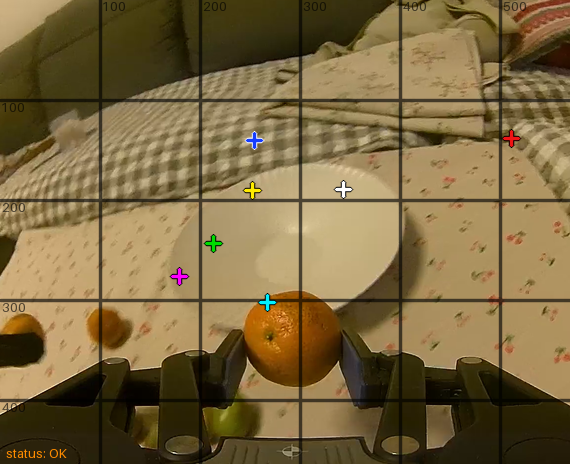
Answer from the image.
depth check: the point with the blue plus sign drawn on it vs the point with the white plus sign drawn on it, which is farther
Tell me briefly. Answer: The point with the blue plus sign drawn on it is the farther one.
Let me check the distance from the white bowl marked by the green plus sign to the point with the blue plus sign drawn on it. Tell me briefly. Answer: roughly 183 mm
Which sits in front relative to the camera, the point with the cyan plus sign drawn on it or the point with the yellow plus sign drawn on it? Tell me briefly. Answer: The nearer one is the point with the cyan plus sign drawn on it.
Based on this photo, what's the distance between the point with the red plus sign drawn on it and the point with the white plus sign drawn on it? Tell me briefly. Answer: About 226 mm, straight-line.
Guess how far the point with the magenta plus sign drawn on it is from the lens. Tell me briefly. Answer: 319 mm or so.
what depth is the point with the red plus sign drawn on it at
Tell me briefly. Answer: About 375 mm.
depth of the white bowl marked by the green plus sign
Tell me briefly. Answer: Roughly 366 mm from the viewpoint.
